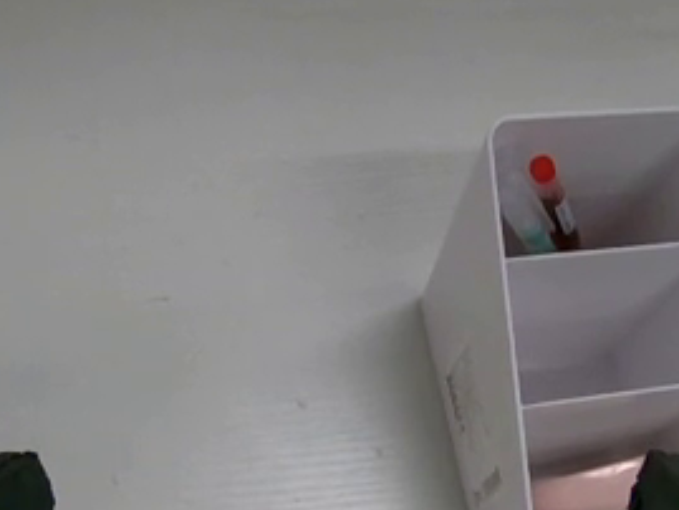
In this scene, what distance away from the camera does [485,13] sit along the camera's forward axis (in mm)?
577

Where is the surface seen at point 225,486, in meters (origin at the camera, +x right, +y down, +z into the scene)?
(-0.049, 0.100, 0.420)

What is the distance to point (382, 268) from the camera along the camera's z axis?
0.485 m

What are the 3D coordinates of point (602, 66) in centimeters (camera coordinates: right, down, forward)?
(15.0, -10.6, 57.1)

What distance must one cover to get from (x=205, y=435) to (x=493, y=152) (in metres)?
0.175

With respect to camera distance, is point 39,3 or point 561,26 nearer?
point 39,3

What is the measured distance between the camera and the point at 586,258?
0.370 m

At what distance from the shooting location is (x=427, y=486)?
1.421ft

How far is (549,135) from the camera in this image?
377mm

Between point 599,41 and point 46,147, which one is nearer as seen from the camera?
point 46,147

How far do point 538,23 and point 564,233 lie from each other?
0.211 m

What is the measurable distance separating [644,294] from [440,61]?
203 mm

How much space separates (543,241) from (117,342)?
19.4cm

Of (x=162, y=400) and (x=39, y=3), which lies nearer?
(x=162, y=400)

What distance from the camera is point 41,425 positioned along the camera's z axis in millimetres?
423

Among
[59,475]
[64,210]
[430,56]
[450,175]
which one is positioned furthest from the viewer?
[430,56]

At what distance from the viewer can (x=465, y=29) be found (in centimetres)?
56.9

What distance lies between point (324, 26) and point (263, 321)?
0.182 m

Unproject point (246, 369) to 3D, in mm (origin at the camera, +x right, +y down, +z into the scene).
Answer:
(-42, 53, 449)

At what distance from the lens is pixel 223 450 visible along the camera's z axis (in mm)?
428

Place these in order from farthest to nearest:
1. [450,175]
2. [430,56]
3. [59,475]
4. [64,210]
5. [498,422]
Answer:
[430,56] > [450,175] > [64,210] > [59,475] > [498,422]

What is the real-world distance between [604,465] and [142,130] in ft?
0.904

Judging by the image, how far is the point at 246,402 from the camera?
17.36 inches
